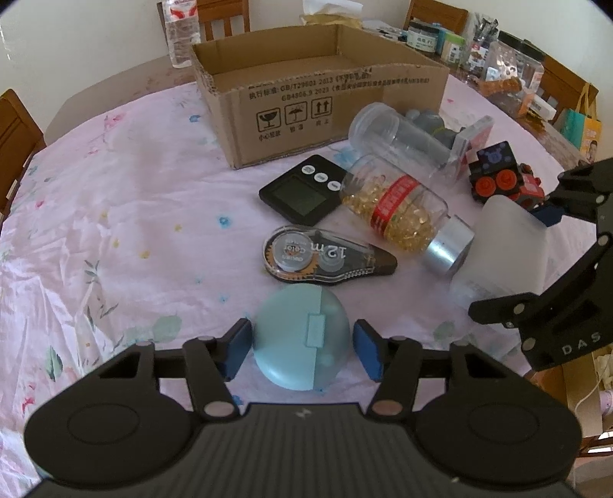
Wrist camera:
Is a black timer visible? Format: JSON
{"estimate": true}
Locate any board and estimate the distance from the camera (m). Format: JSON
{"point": null, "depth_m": null}
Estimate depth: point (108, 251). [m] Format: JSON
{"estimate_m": 0.187}
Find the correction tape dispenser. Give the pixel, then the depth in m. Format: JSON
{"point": [326, 257], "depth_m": 0.180}
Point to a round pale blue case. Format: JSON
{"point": [303, 337]}
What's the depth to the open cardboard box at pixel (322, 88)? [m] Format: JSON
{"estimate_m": 0.203}
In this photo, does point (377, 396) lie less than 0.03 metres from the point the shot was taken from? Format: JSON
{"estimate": false}
